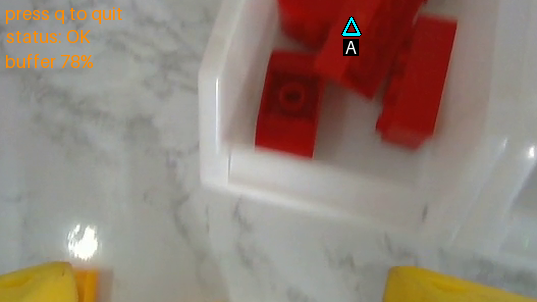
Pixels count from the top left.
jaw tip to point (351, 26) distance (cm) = 15.0
